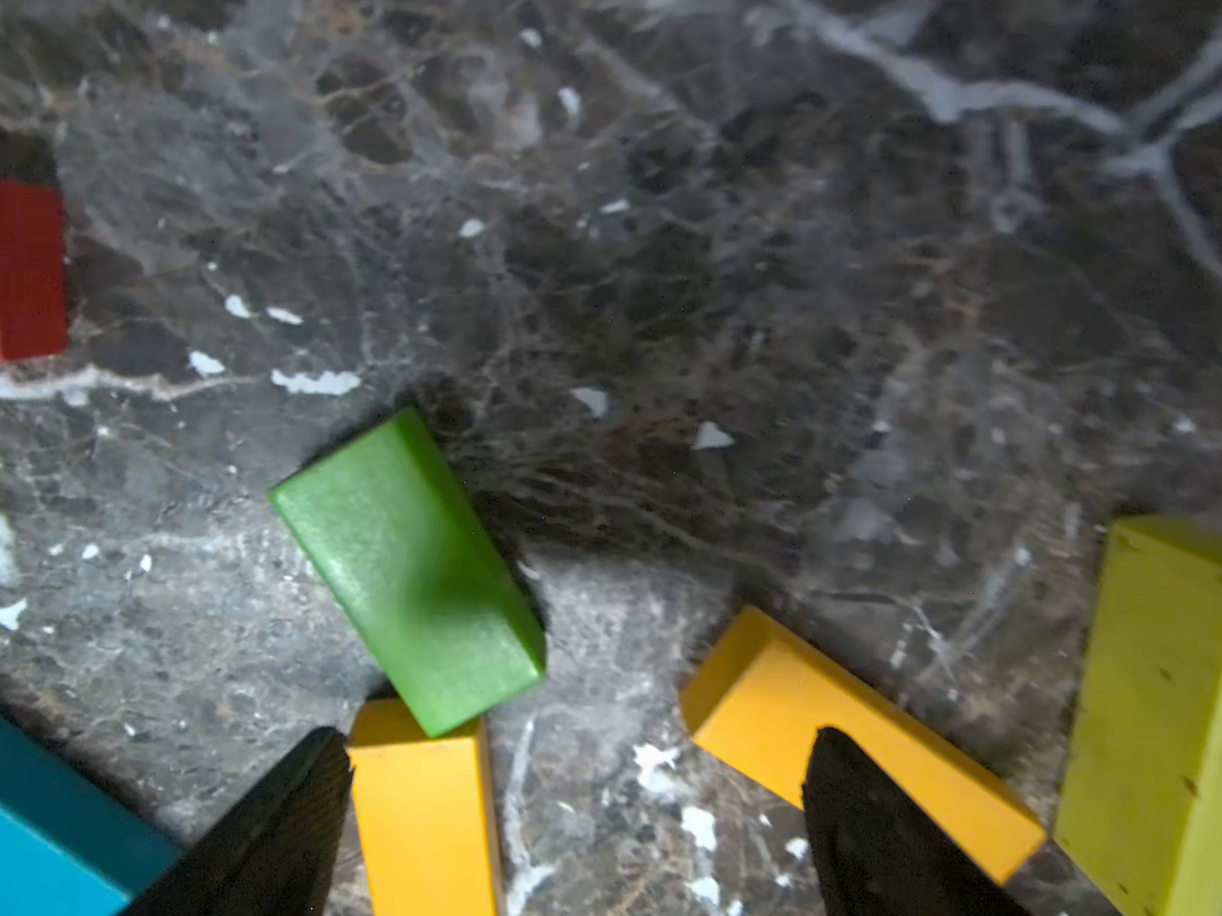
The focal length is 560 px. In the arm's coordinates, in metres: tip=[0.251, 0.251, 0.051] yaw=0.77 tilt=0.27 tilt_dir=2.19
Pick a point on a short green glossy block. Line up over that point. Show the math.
Short green glossy block: pixel (410, 569)
Where the gripper would land: (568, 624)
Error right in the picture ~ -0.031 m
Error up in the picture ~ 0.021 m
Picture right, in the arm's axes = (cos(yaw), sin(yaw)) = (cos(0.77), sin(0.77)) = (0.718, 0.696)
Picture up, in the arm's axes = (-sin(yaw), cos(yaw)) = (-0.696, 0.718)
Move = error right * picture right + error up * picture up = -0.031 * (0.718, 0.696) + 0.021 * (-0.696, 0.718) = (-0.037, -0.006) m
Target = tip + move = (0.251, 0.251) + (-0.037, -0.006) = (0.214, 0.245) m
Length of the move = sqrt((-0.037)**2 + (-0.006)**2) = 0.037 m
Lined up already (within 0.02 m)? 0.037 >= 0.02, so no
